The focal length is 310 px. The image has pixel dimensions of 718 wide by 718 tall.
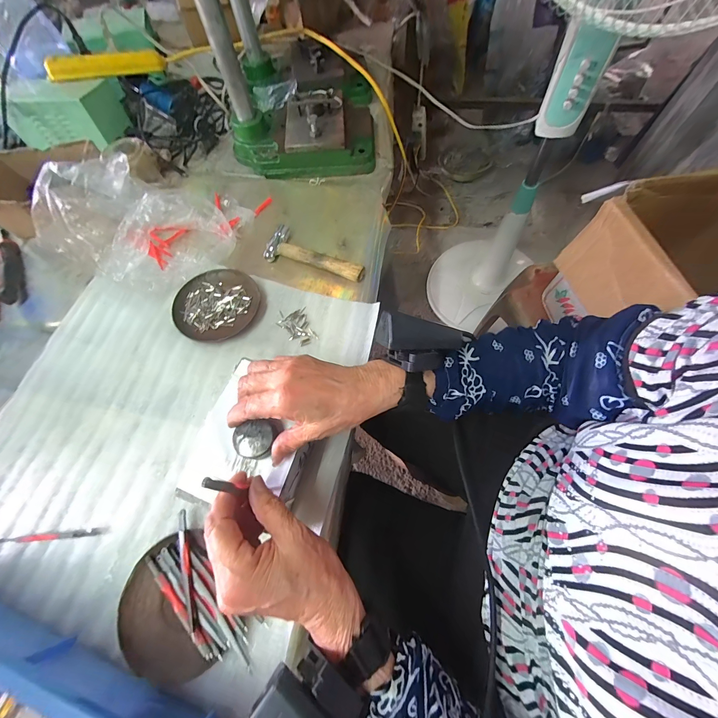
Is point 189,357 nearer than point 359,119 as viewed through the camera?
Yes

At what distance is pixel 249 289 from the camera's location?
17.26 inches

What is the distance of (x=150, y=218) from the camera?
0.410 m

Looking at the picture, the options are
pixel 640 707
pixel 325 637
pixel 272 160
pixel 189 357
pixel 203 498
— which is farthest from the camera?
pixel 272 160

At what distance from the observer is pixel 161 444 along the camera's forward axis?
0.370 m

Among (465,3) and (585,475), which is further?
(465,3)

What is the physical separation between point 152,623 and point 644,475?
1.376ft

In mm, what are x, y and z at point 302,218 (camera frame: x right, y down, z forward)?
(-91, -228, 506)

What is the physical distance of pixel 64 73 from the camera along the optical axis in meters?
0.522

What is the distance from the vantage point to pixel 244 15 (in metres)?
0.554

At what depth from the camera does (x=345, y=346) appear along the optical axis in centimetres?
40.5

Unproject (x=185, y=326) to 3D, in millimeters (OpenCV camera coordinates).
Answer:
(-232, -43, 417)

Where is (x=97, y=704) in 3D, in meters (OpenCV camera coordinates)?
(-0.193, 0.256, 0.231)

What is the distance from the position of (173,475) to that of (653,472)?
429 millimetres

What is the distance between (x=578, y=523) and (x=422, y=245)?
109.6 centimetres

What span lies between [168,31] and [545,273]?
107.6cm

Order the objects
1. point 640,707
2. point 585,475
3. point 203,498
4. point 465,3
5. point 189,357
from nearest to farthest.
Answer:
point 640,707
point 585,475
point 203,498
point 189,357
point 465,3

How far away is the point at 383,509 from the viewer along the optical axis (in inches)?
16.32

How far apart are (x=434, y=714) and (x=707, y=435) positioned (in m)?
0.242

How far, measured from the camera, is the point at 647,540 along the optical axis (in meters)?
0.182

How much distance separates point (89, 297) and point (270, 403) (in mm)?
389

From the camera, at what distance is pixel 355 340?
15.99 inches

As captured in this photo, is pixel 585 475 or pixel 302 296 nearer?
pixel 585 475
